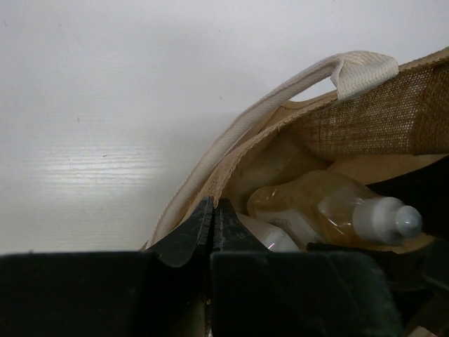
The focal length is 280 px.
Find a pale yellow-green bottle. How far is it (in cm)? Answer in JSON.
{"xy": [323, 206], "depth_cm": 18.8}
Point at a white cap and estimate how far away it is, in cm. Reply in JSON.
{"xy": [382, 220], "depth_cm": 15.8}
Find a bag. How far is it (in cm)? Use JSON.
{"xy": [387, 108], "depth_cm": 17.2}
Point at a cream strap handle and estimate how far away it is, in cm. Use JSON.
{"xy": [356, 71], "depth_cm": 13.1}
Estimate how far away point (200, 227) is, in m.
0.099
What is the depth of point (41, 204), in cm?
31.8
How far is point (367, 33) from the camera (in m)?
0.437
